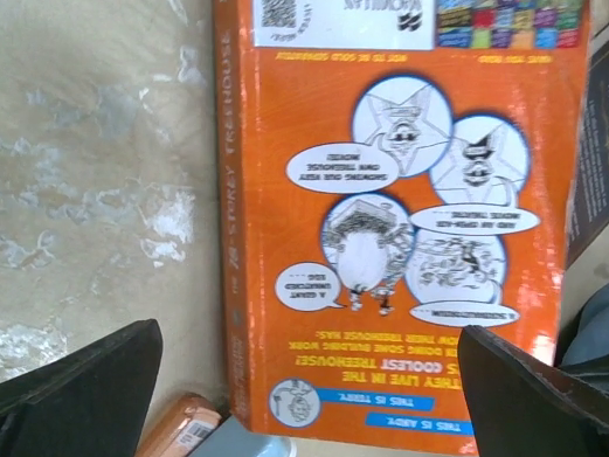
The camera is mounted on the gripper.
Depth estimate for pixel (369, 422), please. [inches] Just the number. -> 8.5
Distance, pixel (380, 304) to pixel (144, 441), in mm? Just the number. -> 130
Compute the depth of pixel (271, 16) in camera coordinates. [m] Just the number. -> 0.182
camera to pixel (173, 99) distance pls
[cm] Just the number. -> 20.5
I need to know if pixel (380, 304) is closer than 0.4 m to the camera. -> yep
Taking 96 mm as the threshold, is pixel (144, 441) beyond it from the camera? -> yep
